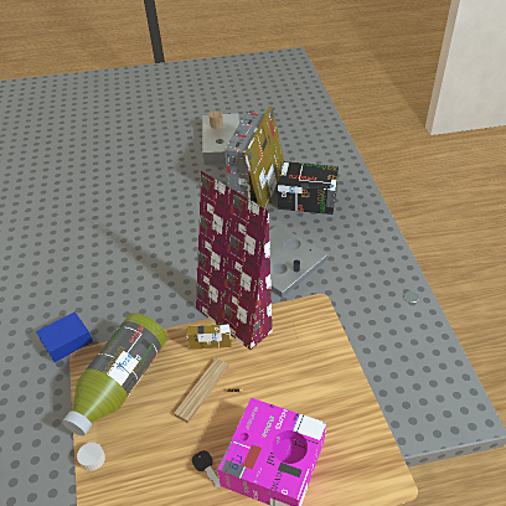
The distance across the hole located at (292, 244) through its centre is 2.6 cm.
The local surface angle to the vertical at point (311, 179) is 90 degrees.
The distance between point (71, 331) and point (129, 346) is 11.2 cm.
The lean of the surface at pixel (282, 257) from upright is 89 degrees.
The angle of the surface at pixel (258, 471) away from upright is 90 degrees.
